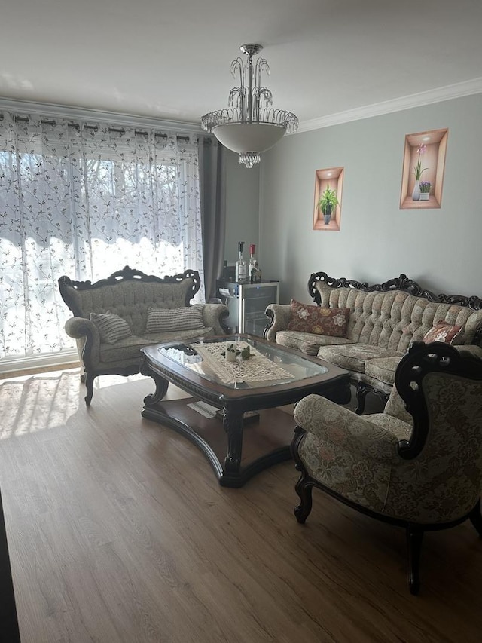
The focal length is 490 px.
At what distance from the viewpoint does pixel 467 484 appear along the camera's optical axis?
2.15m

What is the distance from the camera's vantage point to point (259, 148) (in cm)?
319

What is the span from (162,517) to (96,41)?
2881 mm

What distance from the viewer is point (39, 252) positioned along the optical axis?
5102mm

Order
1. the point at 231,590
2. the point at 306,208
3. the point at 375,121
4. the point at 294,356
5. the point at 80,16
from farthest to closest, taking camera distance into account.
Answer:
the point at 306,208, the point at 375,121, the point at 294,356, the point at 80,16, the point at 231,590

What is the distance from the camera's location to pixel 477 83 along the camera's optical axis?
155 inches

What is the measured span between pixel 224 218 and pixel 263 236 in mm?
670

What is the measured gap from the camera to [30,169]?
4926 millimetres

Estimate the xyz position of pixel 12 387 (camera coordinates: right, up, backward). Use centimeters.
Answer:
(-219, -63, -468)

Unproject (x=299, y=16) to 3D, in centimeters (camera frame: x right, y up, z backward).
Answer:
(32, 168, -270)

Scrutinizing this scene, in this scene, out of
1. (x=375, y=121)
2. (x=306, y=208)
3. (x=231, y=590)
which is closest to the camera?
(x=231, y=590)

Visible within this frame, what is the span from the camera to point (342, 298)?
504cm

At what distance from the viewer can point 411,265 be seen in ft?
15.5

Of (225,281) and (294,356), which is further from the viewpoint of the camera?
(225,281)

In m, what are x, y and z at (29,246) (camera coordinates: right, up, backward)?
(-2.18, 0.77, -5.04)

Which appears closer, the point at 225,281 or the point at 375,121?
the point at 375,121

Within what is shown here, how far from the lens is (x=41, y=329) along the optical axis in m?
5.26

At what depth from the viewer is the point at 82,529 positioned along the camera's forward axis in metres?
2.53

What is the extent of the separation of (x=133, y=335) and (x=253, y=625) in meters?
3.23

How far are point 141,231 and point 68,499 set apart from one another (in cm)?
353

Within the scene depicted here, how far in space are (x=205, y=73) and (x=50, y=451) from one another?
9.85 feet

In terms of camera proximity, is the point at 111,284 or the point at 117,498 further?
the point at 111,284

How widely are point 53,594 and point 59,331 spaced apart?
3617 mm
